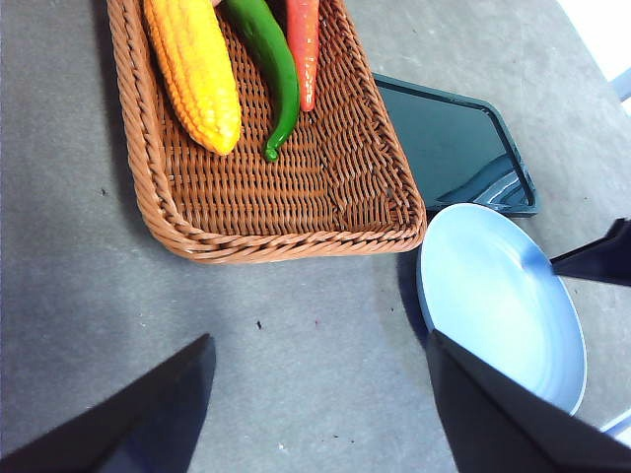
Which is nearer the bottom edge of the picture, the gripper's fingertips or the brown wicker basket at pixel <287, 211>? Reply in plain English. The gripper's fingertips are closer to the bottom edge than the brown wicker basket at pixel <287, 211>.
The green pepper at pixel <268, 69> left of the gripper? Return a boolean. true
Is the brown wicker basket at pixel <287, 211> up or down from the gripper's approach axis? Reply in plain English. For pointing at the brown wicker basket at pixel <287, 211>, the required vertical shift in the gripper's frame is down.
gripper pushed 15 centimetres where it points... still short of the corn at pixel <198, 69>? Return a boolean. true
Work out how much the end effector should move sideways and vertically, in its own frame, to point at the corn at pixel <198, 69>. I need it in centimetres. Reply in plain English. The alignment correction needed for the corn at pixel <198, 69> in the gripper's own frame is 7.9 centimetres left and 7.1 centimetres up.
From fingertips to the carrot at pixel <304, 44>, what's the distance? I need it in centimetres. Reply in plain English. The distance separating the carrot at pixel <304, 44> from the fingertips is 30.9 centimetres.
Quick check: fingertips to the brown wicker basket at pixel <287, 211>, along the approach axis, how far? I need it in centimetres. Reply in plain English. Only counting the approach direction, the brown wicker basket at pixel <287, 211> is forward of the fingertip plane by 20.8 centimetres.
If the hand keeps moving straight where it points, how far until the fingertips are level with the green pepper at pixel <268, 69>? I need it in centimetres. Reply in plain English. Along the tool axis, the green pepper at pixel <268, 69> sits beyond the tool tip by 28.2 centimetres.
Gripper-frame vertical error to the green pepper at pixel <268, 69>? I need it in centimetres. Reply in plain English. The TCP, moving up or down in the gripper's frame to center on the green pepper at pixel <268, 69>, needs to go 7.1 centimetres up.
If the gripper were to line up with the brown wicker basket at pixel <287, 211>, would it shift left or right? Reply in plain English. Relative to the end effector, the brown wicker basket at pixel <287, 211> falls on the left.
